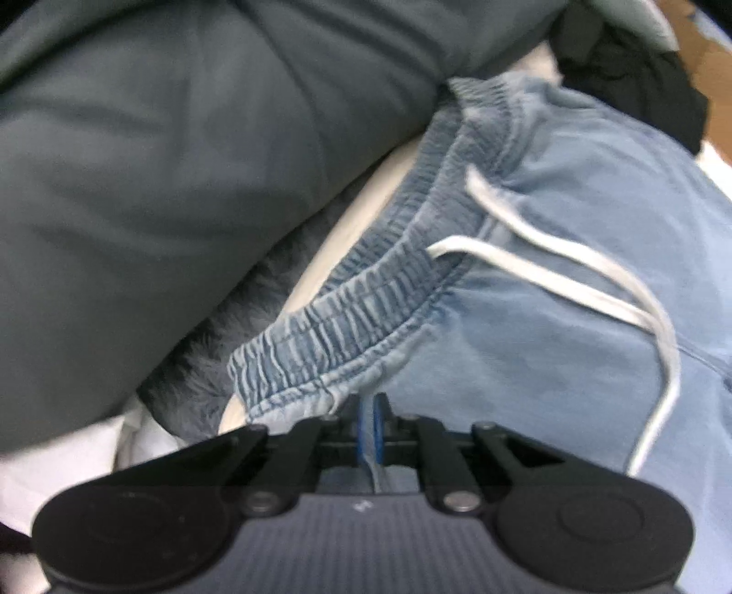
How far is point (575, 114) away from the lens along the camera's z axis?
0.823ft

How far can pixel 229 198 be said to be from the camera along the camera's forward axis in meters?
0.158

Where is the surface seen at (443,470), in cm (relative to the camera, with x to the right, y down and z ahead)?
(1.8, 3.5, 7.0)

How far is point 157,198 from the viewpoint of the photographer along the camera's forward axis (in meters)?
0.130

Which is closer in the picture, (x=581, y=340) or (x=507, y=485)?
(x=507, y=485)

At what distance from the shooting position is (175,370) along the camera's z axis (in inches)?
8.48

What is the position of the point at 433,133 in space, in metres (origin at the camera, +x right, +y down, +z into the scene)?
(0.054, -0.145, 0.241)

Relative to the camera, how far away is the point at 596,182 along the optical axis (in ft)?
0.733

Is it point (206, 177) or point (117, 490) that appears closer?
point (117, 490)

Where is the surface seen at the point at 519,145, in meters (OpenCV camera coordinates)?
(0.124, -0.137, 0.230)

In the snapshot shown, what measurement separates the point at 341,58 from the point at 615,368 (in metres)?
0.253

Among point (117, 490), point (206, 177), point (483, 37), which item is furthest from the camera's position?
point (483, 37)

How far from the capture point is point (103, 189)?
0.108 metres

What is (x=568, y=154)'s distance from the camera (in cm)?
23.6

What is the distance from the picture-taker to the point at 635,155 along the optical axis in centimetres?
22.9

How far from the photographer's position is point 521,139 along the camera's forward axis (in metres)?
0.229

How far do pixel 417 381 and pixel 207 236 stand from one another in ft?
0.448

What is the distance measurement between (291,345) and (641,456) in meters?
0.221

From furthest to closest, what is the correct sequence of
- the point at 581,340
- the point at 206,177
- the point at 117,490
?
the point at 581,340
the point at 206,177
the point at 117,490

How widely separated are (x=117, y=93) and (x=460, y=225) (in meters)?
0.203

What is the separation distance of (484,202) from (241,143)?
0.151 metres

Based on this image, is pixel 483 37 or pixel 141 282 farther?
pixel 483 37

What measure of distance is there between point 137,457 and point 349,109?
0.261 meters
